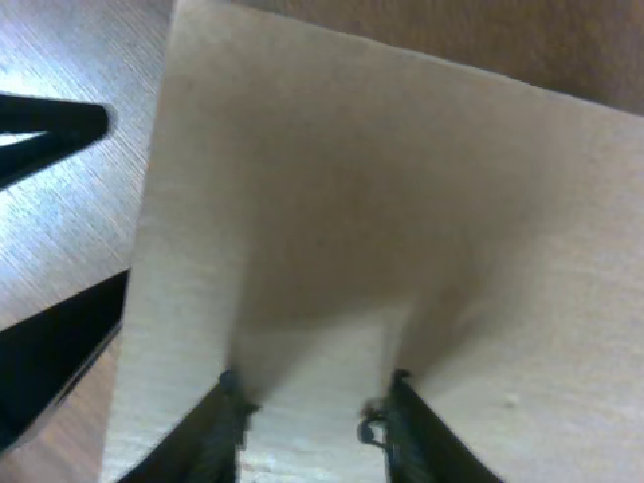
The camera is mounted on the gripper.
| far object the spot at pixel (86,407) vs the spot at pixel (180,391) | The spot at pixel (86,407). |
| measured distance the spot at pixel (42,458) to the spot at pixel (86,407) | 5.6 cm. |
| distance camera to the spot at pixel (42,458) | 27.9 cm. |
